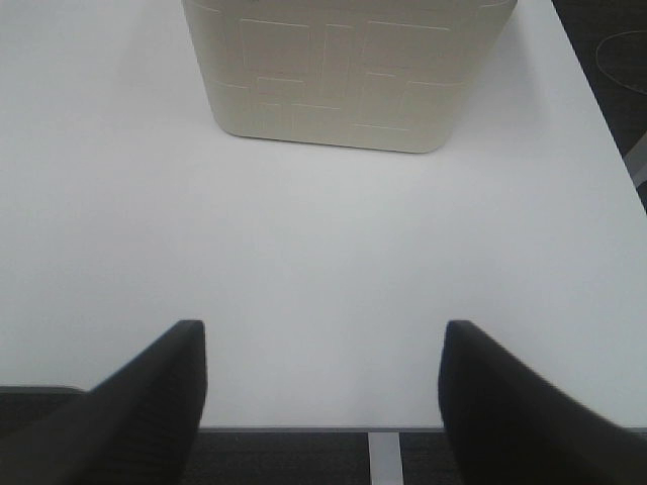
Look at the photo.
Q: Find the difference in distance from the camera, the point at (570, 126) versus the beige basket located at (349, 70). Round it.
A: 12 cm
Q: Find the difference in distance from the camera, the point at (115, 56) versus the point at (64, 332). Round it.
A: 15 cm
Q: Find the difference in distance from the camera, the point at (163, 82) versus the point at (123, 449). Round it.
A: 42 cm
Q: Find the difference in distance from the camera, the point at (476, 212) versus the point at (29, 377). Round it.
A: 9 cm
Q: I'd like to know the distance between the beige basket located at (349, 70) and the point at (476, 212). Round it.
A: 16 cm
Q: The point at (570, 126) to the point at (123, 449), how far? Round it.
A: 51 cm
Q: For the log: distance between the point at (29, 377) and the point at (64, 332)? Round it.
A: 3 cm
